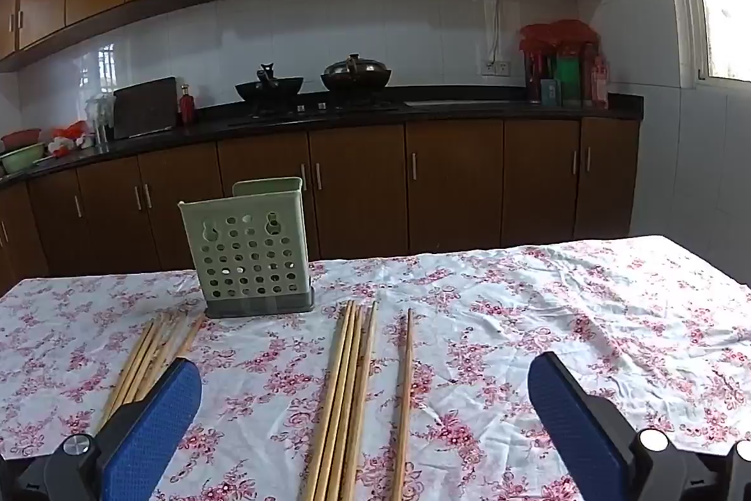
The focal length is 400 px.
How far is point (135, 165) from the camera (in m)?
1.465
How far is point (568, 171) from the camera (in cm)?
156.9
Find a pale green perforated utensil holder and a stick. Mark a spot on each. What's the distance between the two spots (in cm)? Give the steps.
Pale green perforated utensil holder: at (247, 241), depth ≈ 40.3 cm
Stick: at (406, 373), depth ≈ 32.6 cm
Offset across the image ≈ 19.7 cm
Depth offset = 40.3 - 32.6 = 7.7 cm
Straight-line distance = √(offset across the image² + depth offset²) = √(19.7² + 7.7²) = 21.2 cm
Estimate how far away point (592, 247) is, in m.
0.559
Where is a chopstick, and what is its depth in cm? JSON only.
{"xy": [346, 310], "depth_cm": 42.7}
